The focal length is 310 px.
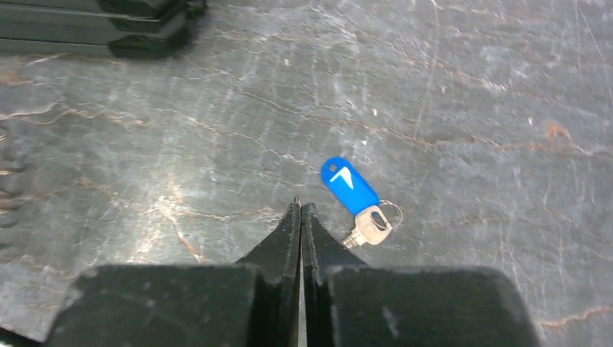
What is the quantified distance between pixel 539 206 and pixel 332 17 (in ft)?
0.68

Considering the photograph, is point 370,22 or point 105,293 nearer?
point 105,293

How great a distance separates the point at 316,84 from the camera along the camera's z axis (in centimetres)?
22.4

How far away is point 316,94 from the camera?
0.22 meters

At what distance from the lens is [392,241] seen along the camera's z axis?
0.21 meters

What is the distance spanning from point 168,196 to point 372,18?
19.6 cm

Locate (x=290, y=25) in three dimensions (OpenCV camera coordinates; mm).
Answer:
(-10, -109, 229)

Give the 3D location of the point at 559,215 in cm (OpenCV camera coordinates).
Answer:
(18.7, 3.0, 22.8)

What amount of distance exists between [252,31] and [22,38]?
0.14 m

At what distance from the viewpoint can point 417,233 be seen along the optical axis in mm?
214

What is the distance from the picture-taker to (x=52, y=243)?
0.623ft

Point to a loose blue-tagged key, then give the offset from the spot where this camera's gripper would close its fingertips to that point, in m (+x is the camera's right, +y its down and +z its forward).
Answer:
[350, 187], offset (0.032, -0.008, 0.060)

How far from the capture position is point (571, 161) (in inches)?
9.28

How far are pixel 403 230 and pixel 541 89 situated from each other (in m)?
0.16

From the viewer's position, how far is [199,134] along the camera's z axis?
209 mm

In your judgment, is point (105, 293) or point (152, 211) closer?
point (105, 293)

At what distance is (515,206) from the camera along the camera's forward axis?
8.87 inches

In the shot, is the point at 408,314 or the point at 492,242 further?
the point at 492,242
